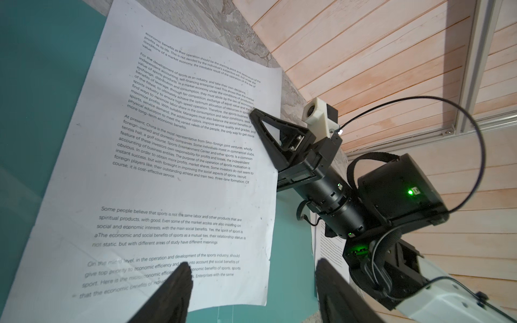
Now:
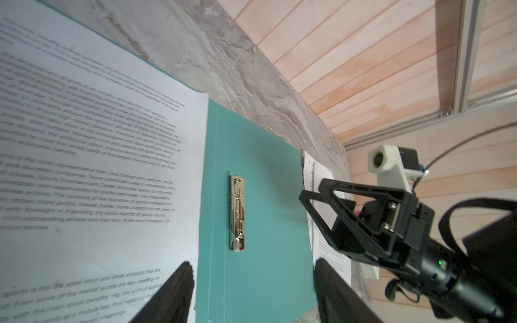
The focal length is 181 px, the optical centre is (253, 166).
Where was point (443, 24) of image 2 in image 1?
[452, 46]
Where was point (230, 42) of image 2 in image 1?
[247, 49]
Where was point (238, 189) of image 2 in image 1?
hidden
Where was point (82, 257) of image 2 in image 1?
[109, 253]
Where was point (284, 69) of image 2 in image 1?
[295, 78]
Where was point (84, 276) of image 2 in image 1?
[110, 270]
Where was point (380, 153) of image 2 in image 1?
moved
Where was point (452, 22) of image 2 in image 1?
[461, 45]
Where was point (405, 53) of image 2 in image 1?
[414, 71]
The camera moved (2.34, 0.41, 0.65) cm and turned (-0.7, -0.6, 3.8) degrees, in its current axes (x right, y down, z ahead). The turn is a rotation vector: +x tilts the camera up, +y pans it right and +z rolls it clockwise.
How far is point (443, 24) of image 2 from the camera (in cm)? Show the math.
Match in image 1: (452, 46)
Lens distortion: small, but non-square pixels can throw off triangulation
Estimated depth ≈ 43.1 cm
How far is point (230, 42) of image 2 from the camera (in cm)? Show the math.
Match in image 1: (247, 49)
Lens distortion: small, but non-square pixels can throw off triangulation
Estimated depth ≈ 35.5 cm
